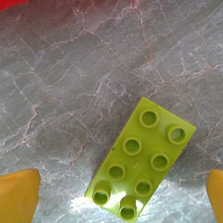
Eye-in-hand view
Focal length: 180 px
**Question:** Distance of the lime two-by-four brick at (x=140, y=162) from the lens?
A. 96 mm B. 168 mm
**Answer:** A

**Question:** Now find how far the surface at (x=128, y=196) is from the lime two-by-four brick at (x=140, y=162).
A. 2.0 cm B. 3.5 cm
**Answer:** A

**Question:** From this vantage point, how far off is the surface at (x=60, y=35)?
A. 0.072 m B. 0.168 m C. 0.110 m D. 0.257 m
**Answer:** C

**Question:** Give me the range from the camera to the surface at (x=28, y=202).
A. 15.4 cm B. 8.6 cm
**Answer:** B

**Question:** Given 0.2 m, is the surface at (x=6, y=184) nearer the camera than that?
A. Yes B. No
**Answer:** A

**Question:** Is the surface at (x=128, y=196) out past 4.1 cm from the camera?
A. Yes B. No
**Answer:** A

